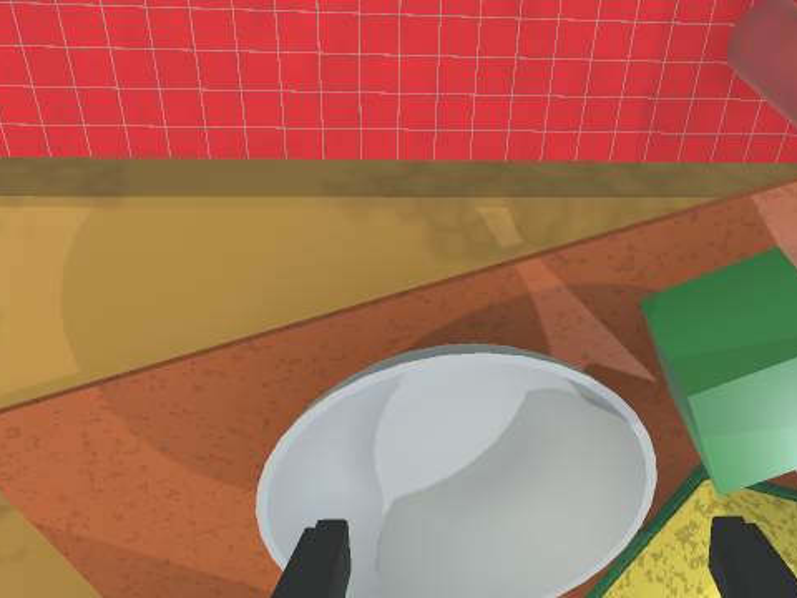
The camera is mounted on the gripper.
Query: I need the offset from my fingertips to the cube located at column 757, row 369 along my own left/right, up/down and forward/back axes.
Result: Right by 5.9 centimetres, up by 2.8 centimetres, forward by 3.4 centimetres.
Query: Verify: TCP axis passes within 5 centimetres of the bowl located at column 464, row 475.
Result: Yes.
Query: Give the end-effector-frame move to point column 239, row 198, all three parts.
Result: Left by 7.4 centimetres, up by 6.7 centimetres, forward by 5.3 centimetres.
Query: lateral offset of point column 193, row 504 from the gripper fingers?
Result: Left by 10.6 centimetres.
Query: Quick one: lateral offset from the jaws to point column 286, row 462?
Result: Left by 6.6 centimetres.
Query: I need the approach-axis distance from the fingertips to the bowl located at column 464, row 475.
Result: 8.3 centimetres.
